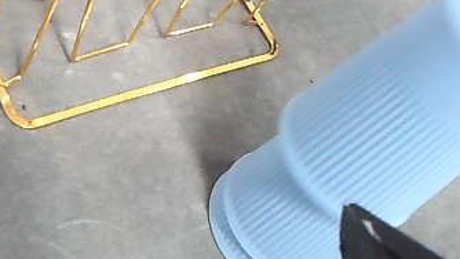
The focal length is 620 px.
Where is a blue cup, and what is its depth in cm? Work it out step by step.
Pixel: (379, 137)
Edge pixels: (332, 72), (425, 202)
Size in the image = √((425 - 332)² + (202 - 72)²) = 160 px
Actual size ≈ 7.1 cm
Depth = focal length × actual size / size in the image = 620 × 7.1 / 160 = 27.5 cm
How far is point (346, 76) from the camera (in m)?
0.288
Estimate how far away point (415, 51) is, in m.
0.254
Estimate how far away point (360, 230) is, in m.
0.109
